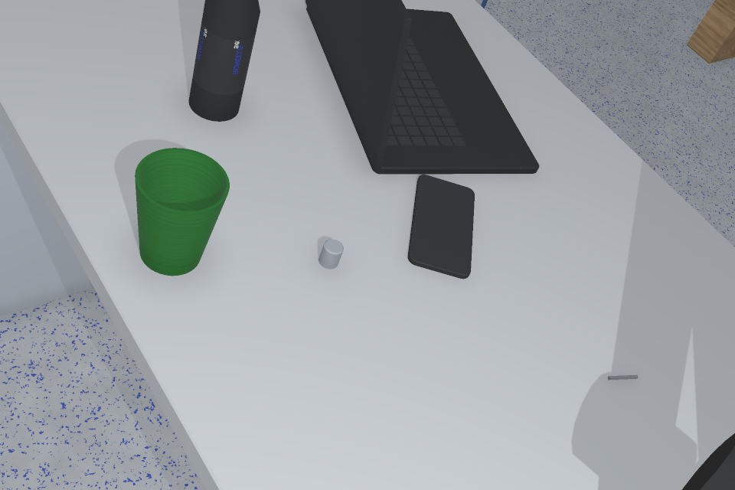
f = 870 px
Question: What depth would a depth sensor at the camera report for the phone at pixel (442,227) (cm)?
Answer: 98.8 cm

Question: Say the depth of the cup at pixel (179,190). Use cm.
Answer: 84.7 cm

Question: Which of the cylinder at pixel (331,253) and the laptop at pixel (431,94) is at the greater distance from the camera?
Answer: the laptop

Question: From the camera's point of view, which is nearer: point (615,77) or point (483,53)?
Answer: point (483,53)

